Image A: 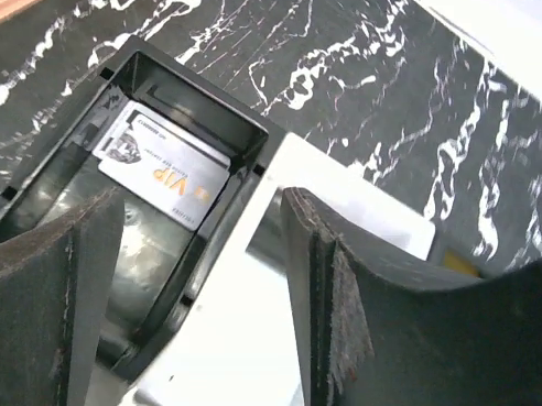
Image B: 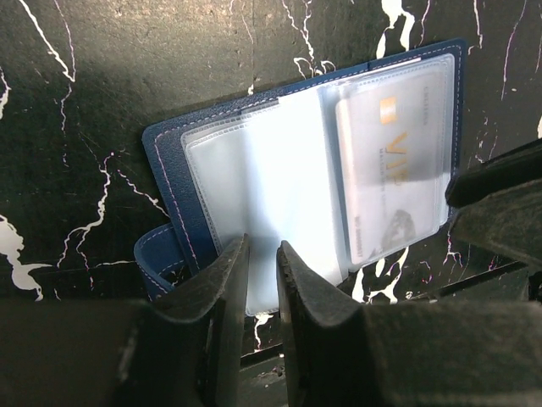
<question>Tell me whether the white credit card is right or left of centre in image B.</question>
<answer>Right</answer>
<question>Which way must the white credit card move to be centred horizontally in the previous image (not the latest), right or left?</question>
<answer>Right</answer>
